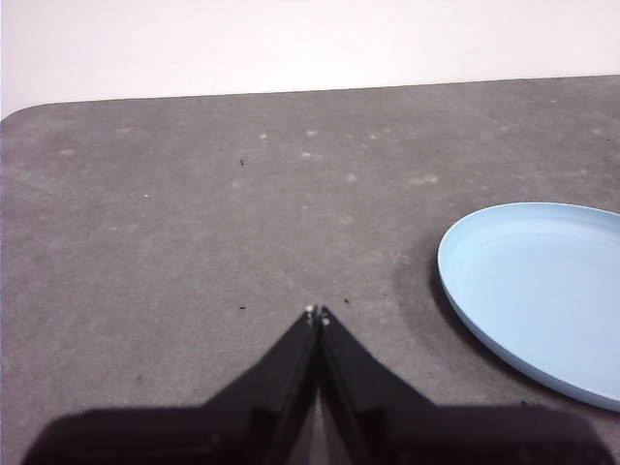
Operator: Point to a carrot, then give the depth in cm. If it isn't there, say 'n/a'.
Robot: n/a
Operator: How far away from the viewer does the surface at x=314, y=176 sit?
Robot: around 48.5 cm
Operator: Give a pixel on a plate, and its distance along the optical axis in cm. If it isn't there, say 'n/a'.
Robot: x=538, y=292, 31.7 cm
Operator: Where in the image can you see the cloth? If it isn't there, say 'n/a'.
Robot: n/a
